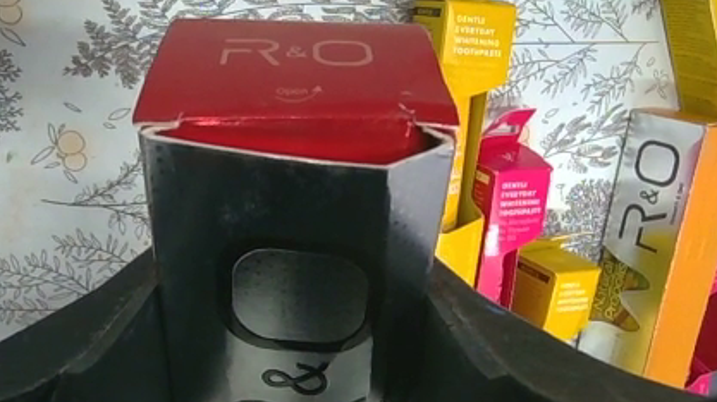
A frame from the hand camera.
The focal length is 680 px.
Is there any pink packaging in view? Yes, there is a bright pink box among the packages.
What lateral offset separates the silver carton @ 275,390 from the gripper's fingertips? 0.2 centimetres to the left
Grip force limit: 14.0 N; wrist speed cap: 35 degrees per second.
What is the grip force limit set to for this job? 14.0 N
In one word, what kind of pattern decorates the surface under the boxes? Botanical
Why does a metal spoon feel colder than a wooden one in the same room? Metal conducts heat away from your hand faster than wood does.
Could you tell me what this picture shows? A shiny silver and red R&O box is close to the camera between dark gripper fingers, with several colourful cartons lying on a botanical-patterned surface behind it.
